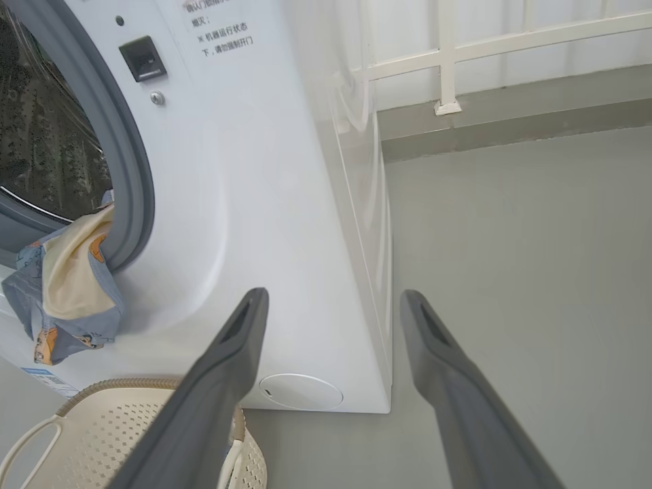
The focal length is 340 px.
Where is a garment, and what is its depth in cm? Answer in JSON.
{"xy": [62, 294], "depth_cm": 31.1}
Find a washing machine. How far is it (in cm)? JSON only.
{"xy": [180, 106], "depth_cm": 20.9}
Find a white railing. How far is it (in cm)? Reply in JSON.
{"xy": [614, 22], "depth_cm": 76.2}
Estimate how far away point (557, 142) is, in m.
0.847
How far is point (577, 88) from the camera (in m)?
0.888
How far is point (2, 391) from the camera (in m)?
0.672
